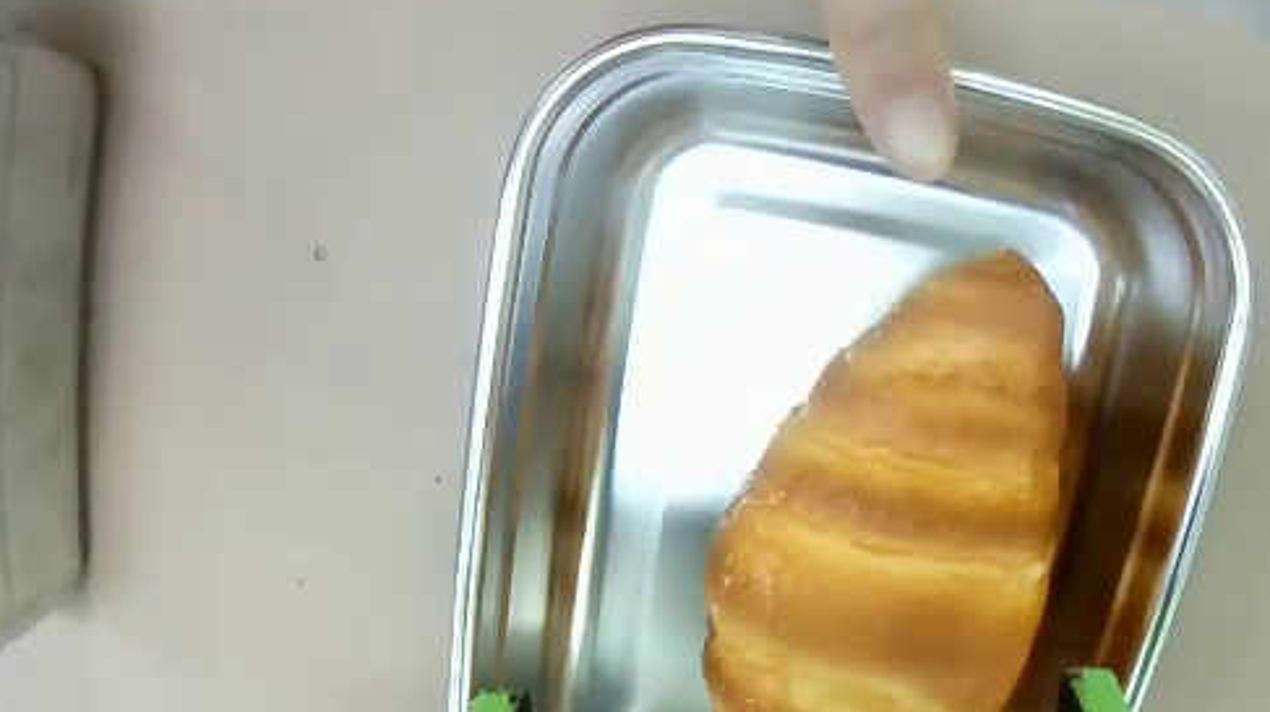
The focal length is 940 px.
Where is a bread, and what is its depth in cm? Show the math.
Pixel: (882, 551)
Edges: (757, 472), (1029, 643)
Span in pixels = sqrt((1029 - 757)^2 + (643 - 472)^2) = 321 px
Physical span: about 6.3 cm
Depth = focal length * physical span / span in pixels = 940 * 6.3 / 321 = 18.4 cm
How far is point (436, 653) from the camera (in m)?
0.233
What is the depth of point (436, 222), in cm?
20.5
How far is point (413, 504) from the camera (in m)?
0.223
